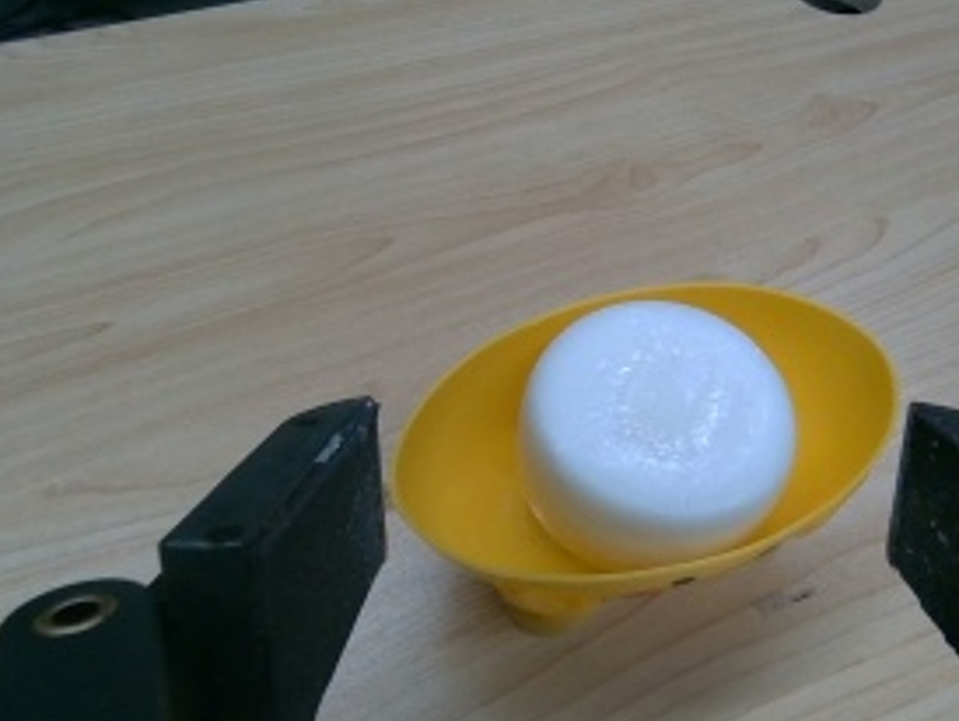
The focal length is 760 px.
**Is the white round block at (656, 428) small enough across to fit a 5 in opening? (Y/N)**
Y.

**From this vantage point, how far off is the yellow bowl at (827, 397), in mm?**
200 mm.

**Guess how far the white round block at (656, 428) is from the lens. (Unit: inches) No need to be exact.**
7 in.

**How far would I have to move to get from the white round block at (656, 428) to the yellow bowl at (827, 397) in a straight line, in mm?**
59 mm.

